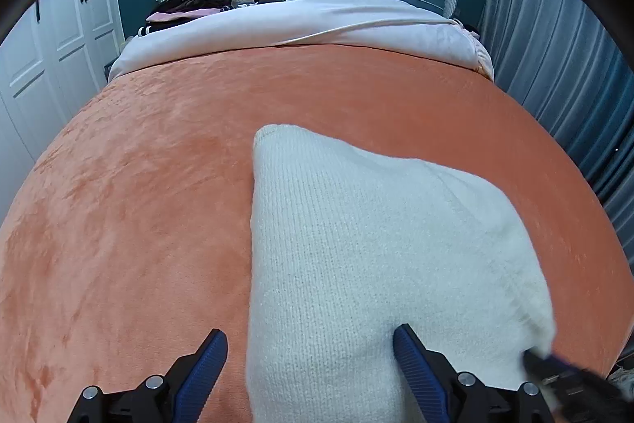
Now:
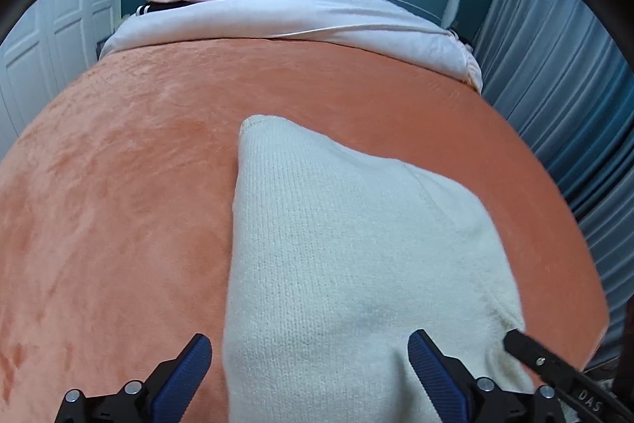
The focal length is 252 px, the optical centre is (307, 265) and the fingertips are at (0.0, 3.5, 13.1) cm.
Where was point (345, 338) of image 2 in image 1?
[370, 360]
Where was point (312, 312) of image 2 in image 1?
[335, 335]
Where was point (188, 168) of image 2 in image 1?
[205, 186]
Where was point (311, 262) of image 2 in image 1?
[332, 282]
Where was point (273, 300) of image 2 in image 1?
[294, 323]
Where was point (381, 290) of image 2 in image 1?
[406, 307]
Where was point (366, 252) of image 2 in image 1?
[390, 266]
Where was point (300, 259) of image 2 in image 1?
[321, 278]
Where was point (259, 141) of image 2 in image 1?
[272, 153]
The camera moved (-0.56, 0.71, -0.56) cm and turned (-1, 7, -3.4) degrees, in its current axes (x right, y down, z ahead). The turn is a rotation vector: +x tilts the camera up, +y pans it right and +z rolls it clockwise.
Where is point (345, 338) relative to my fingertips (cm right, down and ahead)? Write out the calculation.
Same point in image 1: (370, 360)
Lens distortion: too large to triangulate
Depth by eye ~ 11.9 cm
Right of the camera ~ 1.9 cm
Down from the camera ~ 3.6 cm
From the fingertips = (right, down, depth) - fingertips = (1.9, 3.6, 11.9) - (0.0, 3.5, 13.1) = (1.9, 0.1, -1.2) cm
Between the fingers? yes
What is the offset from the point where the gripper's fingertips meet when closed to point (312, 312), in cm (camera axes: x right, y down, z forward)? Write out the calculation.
Same point in image 1: (335, 335)
Lens distortion: small
Without the rotation = (335, 335) rotated by (1, -7, 3.4) degrees = (300, 331)
Shift in y = 331 - 312 = 19 px
Pixels from centre = 331 - 265 = 66 px
Depth = (focal length * move down - pixels from centre * move ahead) / shift = (252 * 0.71 - 66 * (-0.56)) / 19 = (178.92 - (-36.96)) / 19 = 215.88 / 19 = 11.4 cm
Right of the camera = (x - centre x) * depth / focal length = (312 - 307) * 11.4 / 252 = 0.2 cm
Down from the camera = (y - centre y) * depth / focal length = (312 - 265) * 11.4 / 252 = 2.1 cm
From the fingertips = (right, down, depth) - fingertips = (0.2, 2.1, 11.4) - (0.0, 3.5, 13.1) = (0.2, -1.4, -1.7) cm
Between the fingers? maybe
